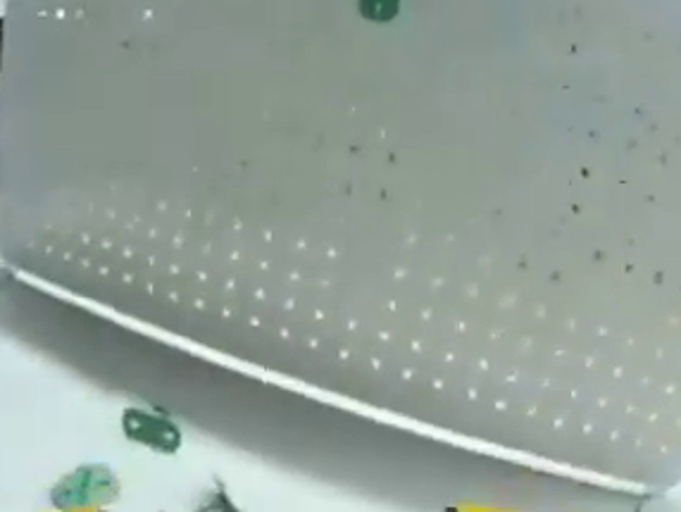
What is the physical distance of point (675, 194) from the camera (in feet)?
0.94

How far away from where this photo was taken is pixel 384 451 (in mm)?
361

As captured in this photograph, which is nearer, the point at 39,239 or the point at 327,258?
the point at 327,258

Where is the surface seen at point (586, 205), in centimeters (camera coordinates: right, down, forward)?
(16.5, -3.4, 30.8)

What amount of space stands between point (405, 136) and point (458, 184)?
47 millimetres

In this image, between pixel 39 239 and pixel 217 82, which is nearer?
pixel 217 82

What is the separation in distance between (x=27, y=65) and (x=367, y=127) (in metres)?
0.33

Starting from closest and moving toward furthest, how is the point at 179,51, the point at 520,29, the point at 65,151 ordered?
1. the point at 520,29
2. the point at 179,51
3. the point at 65,151

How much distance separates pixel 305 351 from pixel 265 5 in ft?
0.87

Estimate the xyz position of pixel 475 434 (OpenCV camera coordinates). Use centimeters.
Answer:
(11.1, 14.1, 37.8)

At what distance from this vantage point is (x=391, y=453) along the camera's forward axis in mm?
359

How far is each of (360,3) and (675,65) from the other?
0.22m

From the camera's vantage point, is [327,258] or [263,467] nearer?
[263,467]

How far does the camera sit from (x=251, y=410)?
0.37 metres

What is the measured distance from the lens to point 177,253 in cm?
40.2

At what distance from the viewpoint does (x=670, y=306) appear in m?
0.31

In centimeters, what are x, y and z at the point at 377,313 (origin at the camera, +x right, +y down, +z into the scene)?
(2.7, 4.2, 37.0)

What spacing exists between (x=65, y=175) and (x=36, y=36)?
0.14 m

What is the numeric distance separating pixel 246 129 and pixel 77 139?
0.557ft

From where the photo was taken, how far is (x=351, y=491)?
0.31 meters

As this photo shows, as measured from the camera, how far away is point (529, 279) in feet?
1.09

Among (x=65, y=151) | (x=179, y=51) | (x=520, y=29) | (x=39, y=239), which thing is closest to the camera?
(x=520, y=29)

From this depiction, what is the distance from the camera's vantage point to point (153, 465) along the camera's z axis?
0.959ft
